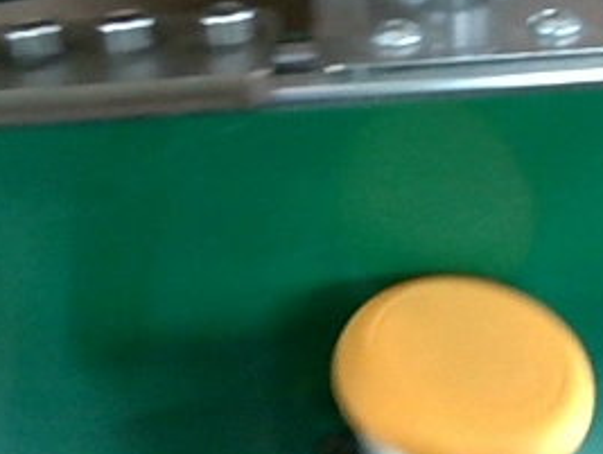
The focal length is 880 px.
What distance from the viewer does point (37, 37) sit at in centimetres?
13.2

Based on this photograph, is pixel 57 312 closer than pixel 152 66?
No

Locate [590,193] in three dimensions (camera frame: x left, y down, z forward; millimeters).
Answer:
(-45, -5, 134)

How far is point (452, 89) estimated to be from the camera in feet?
0.408

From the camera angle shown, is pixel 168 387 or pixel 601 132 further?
pixel 168 387

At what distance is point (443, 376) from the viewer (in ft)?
0.453

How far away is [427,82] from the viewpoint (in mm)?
125

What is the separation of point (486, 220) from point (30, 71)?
2.88 inches

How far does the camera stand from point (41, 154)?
13.2 cm

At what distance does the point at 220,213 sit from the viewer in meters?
0.137

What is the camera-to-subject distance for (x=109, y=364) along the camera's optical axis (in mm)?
156

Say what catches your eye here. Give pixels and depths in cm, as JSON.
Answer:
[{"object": "orange-capped button", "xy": [461, 378], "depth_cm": 13.8}]

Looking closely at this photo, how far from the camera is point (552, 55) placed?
4.89 inches

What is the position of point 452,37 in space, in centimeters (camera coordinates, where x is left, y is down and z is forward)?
(-2.3, -2.9, 13.2)

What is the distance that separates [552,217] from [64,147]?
76 mm

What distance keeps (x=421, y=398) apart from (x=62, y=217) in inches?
2.46

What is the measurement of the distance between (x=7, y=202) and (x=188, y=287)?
3.1 cm
